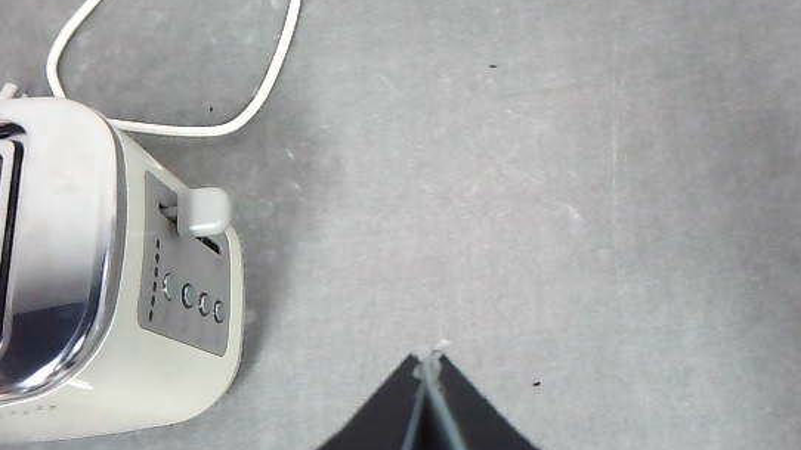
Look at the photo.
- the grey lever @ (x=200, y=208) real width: 3.5 cm
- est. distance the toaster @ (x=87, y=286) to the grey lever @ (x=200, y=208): 7.3 cm
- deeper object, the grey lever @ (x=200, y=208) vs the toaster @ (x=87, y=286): the grey lever
